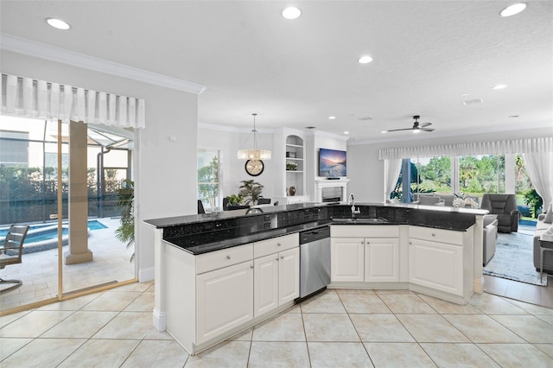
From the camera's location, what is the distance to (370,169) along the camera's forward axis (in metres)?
10.1

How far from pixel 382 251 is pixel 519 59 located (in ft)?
8.80

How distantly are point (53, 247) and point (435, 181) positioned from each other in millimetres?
9654

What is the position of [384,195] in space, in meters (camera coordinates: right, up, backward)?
(3.78, -0.41, -9.75)

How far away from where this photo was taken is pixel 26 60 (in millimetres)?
2893

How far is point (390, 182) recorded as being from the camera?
975cm

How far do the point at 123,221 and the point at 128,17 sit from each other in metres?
2.49

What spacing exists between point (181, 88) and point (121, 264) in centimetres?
257

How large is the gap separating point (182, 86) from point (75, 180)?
6.08 feet

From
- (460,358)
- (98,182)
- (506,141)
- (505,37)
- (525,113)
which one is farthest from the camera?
(506,141)

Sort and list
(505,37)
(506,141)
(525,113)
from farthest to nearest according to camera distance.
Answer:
(506,141), (525,113), (505,37)

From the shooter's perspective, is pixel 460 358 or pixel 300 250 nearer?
pixel 460 358

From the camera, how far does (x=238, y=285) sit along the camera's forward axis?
2463mm

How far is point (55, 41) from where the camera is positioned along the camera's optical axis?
111 inches

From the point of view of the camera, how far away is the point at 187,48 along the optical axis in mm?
2955

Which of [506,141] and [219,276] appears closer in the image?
[219,276]

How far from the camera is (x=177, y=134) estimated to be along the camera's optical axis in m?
4.04

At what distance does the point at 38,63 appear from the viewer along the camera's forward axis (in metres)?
2.96

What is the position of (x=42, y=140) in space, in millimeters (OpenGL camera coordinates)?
(-2644, 494, -3160)

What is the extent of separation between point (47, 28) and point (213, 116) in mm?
3653

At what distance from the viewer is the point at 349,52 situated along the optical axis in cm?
303

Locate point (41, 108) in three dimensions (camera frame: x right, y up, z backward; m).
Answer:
(-2.45, 0.79, -2.91)

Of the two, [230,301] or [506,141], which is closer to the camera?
[230,301]
